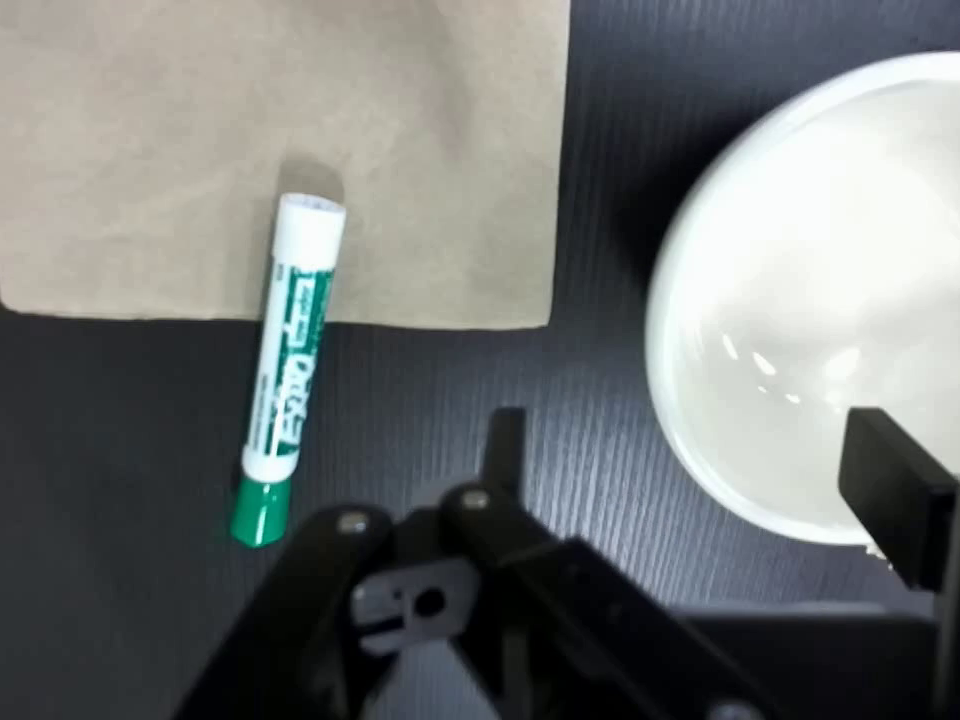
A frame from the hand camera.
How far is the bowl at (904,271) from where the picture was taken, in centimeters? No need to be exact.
24 centimeters
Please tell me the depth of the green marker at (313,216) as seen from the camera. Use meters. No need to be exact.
0.20 meters
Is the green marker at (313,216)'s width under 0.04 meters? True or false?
true
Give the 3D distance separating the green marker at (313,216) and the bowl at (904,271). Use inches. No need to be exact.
7 inches
